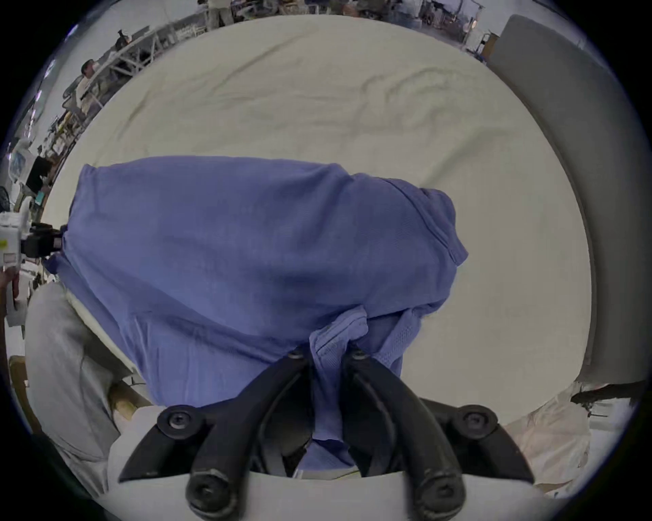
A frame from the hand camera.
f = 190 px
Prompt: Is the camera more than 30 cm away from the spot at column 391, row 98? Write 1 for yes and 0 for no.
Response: 0

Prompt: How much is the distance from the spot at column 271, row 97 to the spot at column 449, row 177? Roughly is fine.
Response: 22 cm.

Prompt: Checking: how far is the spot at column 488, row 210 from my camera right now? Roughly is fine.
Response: 15 cm.

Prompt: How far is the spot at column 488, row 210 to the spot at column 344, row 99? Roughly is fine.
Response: 20 cm.

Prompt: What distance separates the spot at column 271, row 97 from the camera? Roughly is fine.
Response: 17 cm.

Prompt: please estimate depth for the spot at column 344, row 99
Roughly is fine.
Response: 17 cm.

